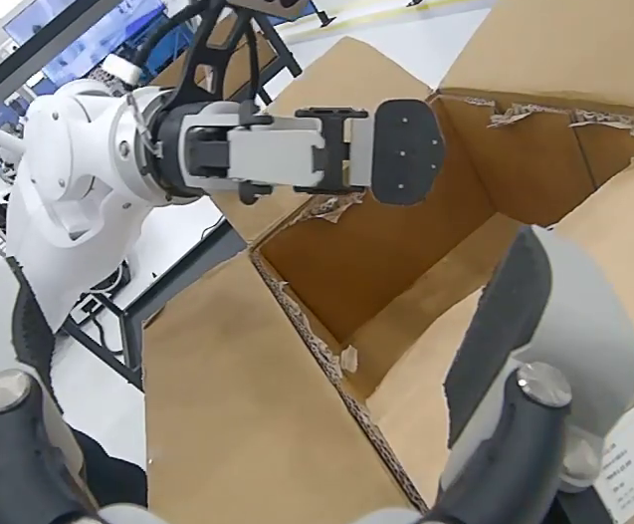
What depth does the camera see the point at x=284, y=232 at in centimetres? Answer: 45.6 cm
From the camera, how far is the point at x=277, y=417 in centimetres? Answer: 28.4 cm
Please report the distance between the lens and the point at x=477, y=121. Give it in centimetres. Answer: 43.6 cm
Report the depth value at the point at x=595, y=372. Give it in centimetres. Answer: 8.4 cm
So which is further, the point at x=313, y=283 or the point at x=174, y=166? Answer: the point at x=313, y=283
How far away from the viewer does the point at x=229, y=289 sit in centimetres? Answer: 40.4 cm
Could you work out the distance between the point at x=229, y=289 and the point at x=313, y=283 in centimetres? Answer: 10.8 cm
Please give distance of the point at x=477, y=121 from the point at x=595, y=372. Give it in centimetres. Answer: 39.2 cm
